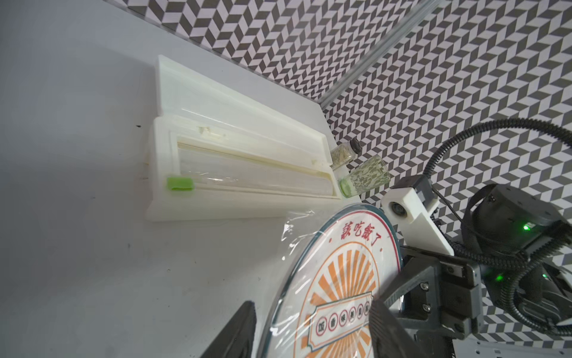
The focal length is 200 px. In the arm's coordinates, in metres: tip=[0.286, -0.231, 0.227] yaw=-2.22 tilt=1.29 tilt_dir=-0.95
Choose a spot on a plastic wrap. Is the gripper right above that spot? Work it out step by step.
Plastic wrap: at (342, 256)
Spot straight below the gripper: (270, 303)
Error right in the picture ≈ 0.055 m
Error up in the picture ≈ 0.035 m
Picture right, in the arm's axes = (cos(yaw), sin(yaw)) = (cos(-2.22), sin(-2.22)) = (-0.605, -0.797)
Picture up, in the arm's axes = (-sin(yaw), cos(yaw)) = (0.797, -0.605)
Move = error right × picture right + error up × picture up = 0.055 × (-0.605, -0.797) + 0.035 × (0.797, -0.605) = (-0.005, -0.065) m
Target = tip + move = (0.286, -0.231) + (-0.005, -0.065) = (0.281, -0.296) m
Distance to move = √((-0.005)² + (-0.065)²) = 0.065 m
Lined up (within 0.02 m)? 0.065 ≥ 0.02, so no
